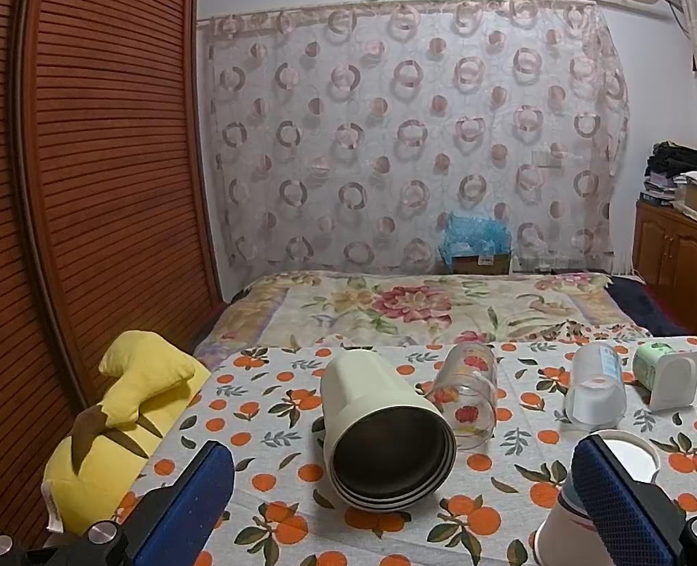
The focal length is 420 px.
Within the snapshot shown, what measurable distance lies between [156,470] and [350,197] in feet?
6.562

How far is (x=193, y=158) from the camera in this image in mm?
1297

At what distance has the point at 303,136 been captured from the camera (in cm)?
214.8

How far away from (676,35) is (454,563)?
9.242 ft

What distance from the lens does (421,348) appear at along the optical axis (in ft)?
1.660

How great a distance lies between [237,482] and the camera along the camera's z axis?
31.4cm

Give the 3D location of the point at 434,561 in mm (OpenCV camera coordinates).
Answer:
(51, 178, 223)

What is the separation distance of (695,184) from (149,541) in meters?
2.184

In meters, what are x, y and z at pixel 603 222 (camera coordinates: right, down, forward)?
(1.384, -0.366, 1.993)

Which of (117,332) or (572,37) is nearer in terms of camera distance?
(117,332)

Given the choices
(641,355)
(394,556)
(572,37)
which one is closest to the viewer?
(394,556)

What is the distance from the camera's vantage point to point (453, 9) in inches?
71.55

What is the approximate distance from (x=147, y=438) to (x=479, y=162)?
2.010m

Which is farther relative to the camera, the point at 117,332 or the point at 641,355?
the point at 117,332

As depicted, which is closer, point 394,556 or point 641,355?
point 394,556

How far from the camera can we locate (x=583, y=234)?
6.677ft

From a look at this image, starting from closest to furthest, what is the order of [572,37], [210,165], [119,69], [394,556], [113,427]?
[394,556] → [113,427] → [119,69] → [572,37] → [210,165]

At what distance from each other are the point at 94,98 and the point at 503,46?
1904 millimetres

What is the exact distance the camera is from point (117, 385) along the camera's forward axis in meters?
0.557

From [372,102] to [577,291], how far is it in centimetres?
138.5

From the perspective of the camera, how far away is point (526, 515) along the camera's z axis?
0.247 metres

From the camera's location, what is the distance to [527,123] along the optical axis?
6.393ft

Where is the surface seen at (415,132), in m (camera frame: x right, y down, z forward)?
(0.330, -0.784, 2.072)
